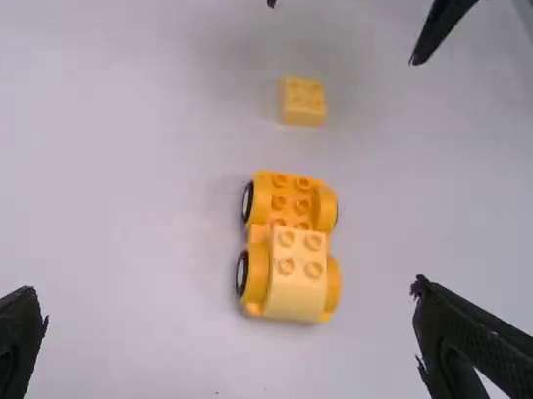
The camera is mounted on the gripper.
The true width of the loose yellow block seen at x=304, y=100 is 3.7 centimetres.
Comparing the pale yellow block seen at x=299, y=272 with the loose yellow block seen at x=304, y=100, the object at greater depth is the loose yellow block.
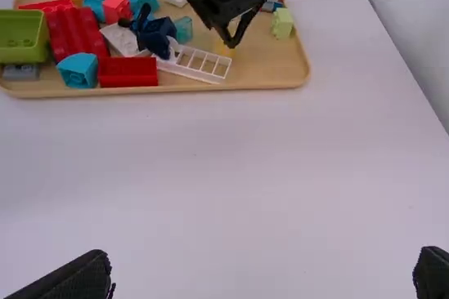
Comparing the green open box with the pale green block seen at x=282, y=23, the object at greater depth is the pale green block.
